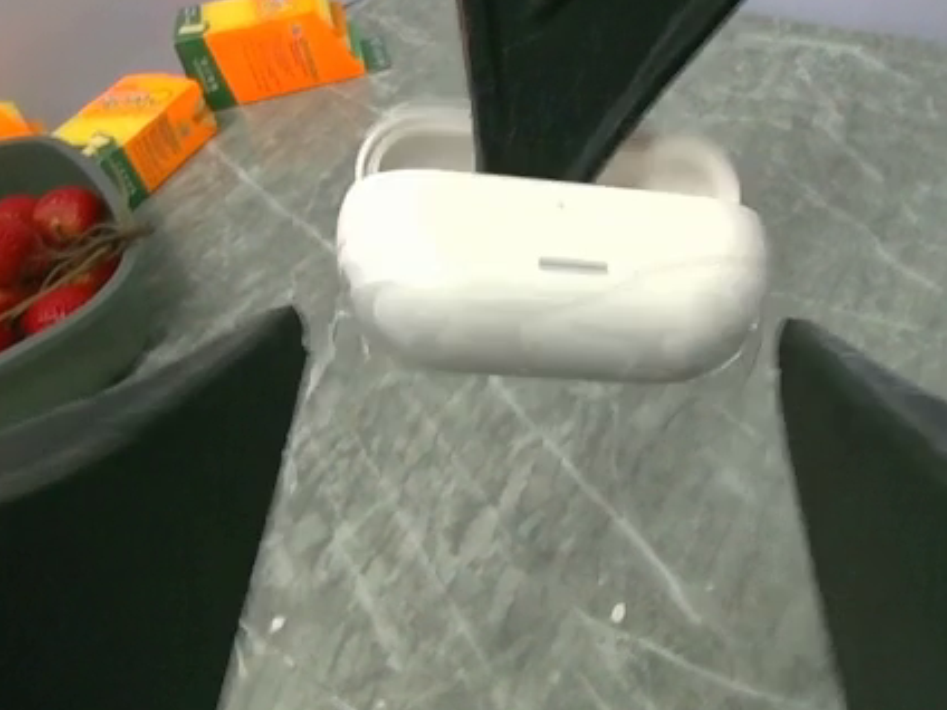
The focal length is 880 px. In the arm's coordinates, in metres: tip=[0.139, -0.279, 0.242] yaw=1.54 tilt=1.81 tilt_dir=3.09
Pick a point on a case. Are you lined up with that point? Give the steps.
Case: at (555, 273)
Where the gripper would land if it went straight down: (540, 334)
Gap right in the picture ~ 0.006 m
Gap up in the picture ~ -0.012 m (as if seen from straight overhead; perspective puts the point's pixel above the landing spot)
Picture right, in the arm's axes = (cos(yaw), sin(yaw)) = (cos(1.54), sin(1.54)) = (0.031, 1.000)
Picture up, in the arm's axes = (-sin(yaw), cos(yaw)) = (-1.000, 0.031)
Move = gap right * picture right + gap up * picture up = 0.006 * (0.031, 1.000) + (-0.012) * (-1.000, 0.031) = (0.012, 0.006) m
Goal = tip + move = (0.139, -0.279) + (0.012, 0.006) = (0.151, -0.273) m
Length of the move = sqrt(0.012**2 + 0.006**2) = 0.013 m
Lined up (within 0.02 m)? 0.013 < 0.02, so yes
